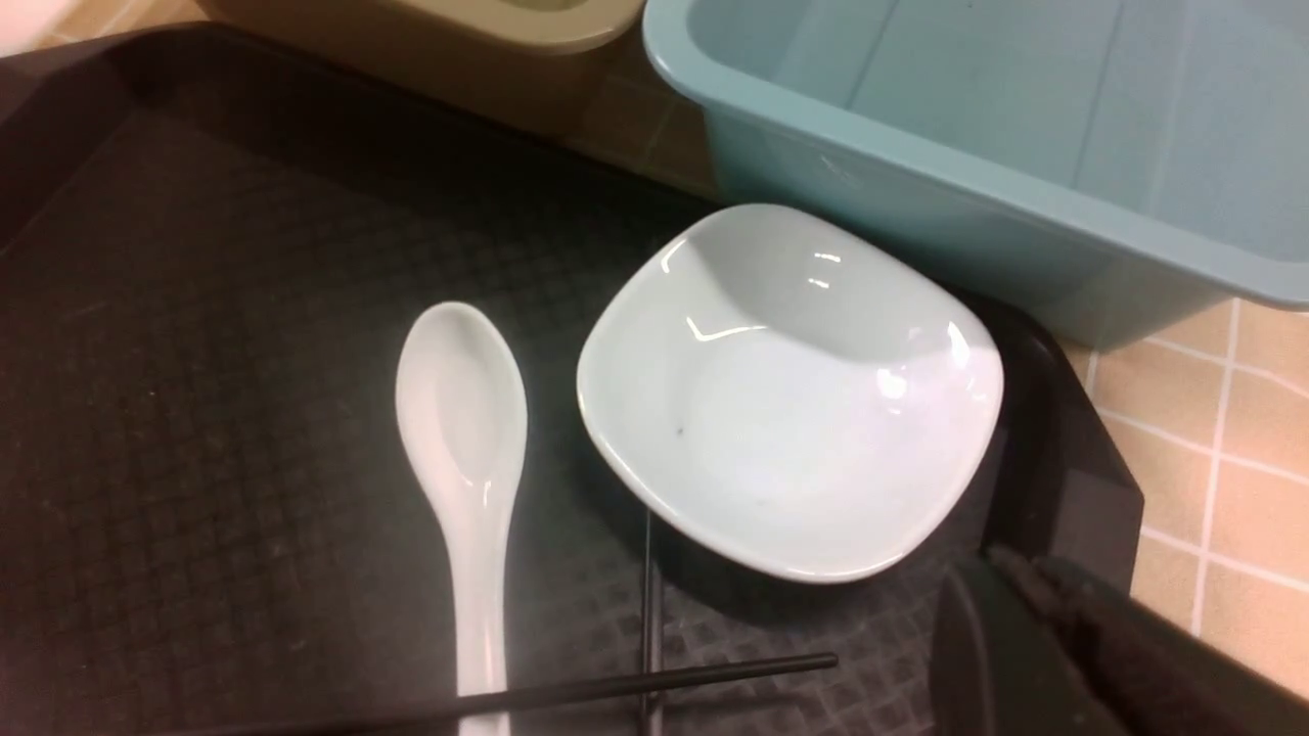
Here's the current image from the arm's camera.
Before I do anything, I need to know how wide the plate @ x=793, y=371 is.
13.1 cm
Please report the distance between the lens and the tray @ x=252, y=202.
36.4 cm
